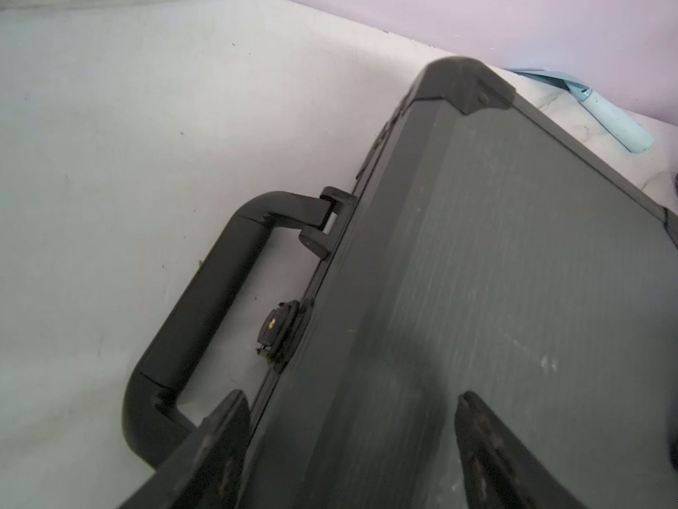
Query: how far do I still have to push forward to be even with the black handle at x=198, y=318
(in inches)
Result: Roughly 1.8 in ahead of the tips.
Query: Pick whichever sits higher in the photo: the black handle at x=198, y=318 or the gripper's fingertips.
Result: In the photo, the black handle at x=198, y=318 appears higher than the gripper's fingertips.
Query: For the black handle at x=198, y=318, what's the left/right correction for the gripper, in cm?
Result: From here, 7.5 cm to the left.
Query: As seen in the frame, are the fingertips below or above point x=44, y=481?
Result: The fingertips appear above point x=44, y=481 in the frame.
